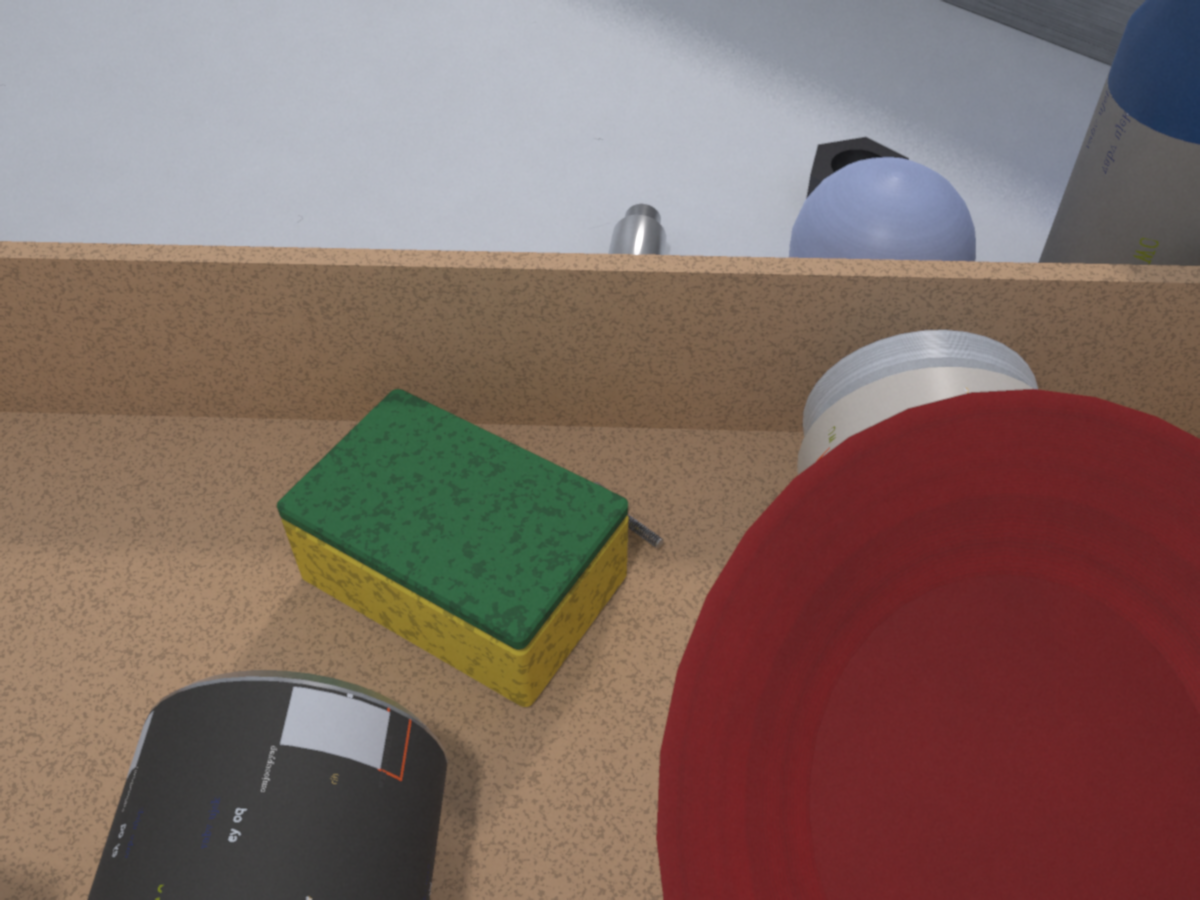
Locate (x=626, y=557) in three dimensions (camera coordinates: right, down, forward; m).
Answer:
(0.008, 0.033, 0.352)

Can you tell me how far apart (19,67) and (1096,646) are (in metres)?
0.556

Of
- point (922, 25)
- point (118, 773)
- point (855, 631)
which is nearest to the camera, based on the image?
point (855, 631)

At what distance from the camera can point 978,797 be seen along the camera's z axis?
25.0 cm

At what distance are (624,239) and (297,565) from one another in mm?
180

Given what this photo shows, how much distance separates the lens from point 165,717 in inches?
10.17

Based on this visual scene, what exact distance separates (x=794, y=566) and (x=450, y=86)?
39.0 centimetres

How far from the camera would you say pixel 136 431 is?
40.3 centimetres

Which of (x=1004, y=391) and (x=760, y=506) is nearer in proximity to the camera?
(x=1004, y=391)

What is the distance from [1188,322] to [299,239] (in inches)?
13.23

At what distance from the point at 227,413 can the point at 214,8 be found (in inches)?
11.96

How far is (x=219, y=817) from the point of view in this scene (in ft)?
0.769

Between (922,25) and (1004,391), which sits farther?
(922,25)

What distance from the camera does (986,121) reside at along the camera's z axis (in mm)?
531

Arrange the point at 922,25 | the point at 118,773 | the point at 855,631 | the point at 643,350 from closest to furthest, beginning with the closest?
1. the point at 855,631
2. the point at 118,773
3. the point at 643,350
4. the point at 922,25

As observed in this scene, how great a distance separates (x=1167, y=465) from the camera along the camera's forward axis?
26.0 cm

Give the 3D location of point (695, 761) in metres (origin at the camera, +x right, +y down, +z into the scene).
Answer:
(0.019, 0.060, 0.221)

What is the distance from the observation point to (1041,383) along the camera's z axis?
379mm

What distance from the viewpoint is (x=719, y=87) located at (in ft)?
1.807

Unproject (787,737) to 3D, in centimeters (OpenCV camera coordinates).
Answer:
(3.9, 6.0, 23.9)

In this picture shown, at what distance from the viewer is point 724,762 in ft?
0.743

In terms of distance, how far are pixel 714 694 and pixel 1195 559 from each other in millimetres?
124

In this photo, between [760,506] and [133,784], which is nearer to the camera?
[133,784]
